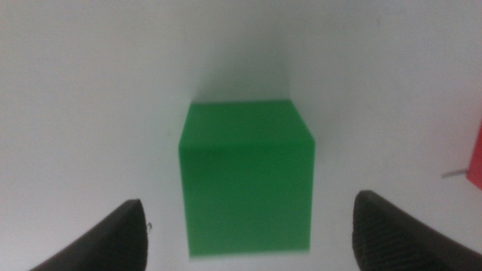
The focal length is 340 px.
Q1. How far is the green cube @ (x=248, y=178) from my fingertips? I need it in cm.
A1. approximately 1.4 centimeters

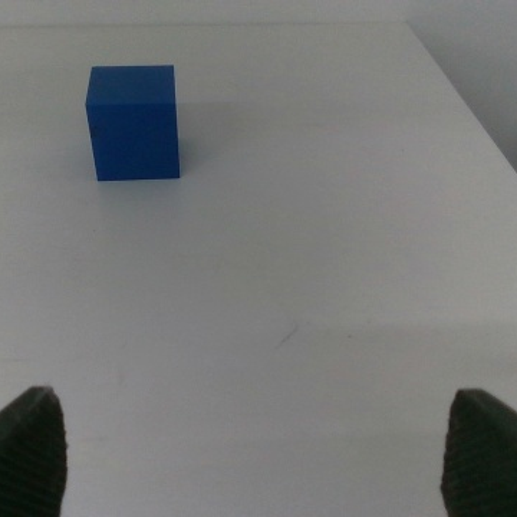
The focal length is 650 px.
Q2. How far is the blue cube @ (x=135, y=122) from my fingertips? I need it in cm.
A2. approximately 28.1 centimeters

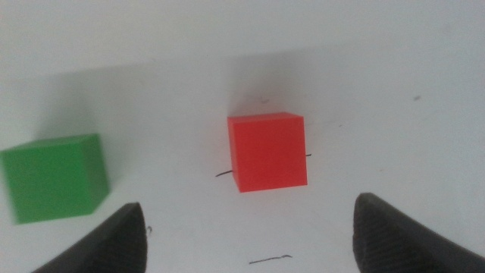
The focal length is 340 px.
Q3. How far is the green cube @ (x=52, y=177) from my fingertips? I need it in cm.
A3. approximately 15.9 centimeters

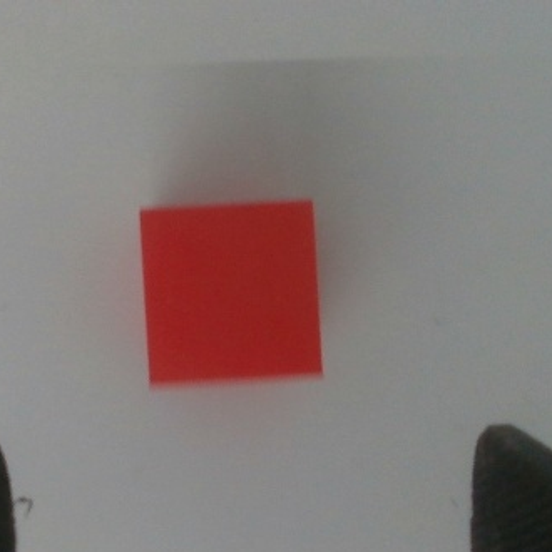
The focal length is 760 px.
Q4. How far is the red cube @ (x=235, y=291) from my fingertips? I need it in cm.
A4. approximately 9.3 centimeters

